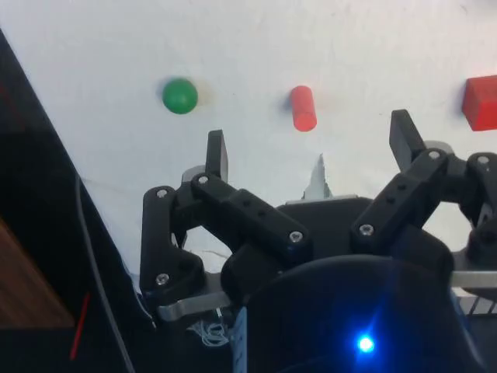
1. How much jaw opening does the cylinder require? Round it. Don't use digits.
One inch
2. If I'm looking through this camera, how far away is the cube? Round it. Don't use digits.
Twenty-two inches
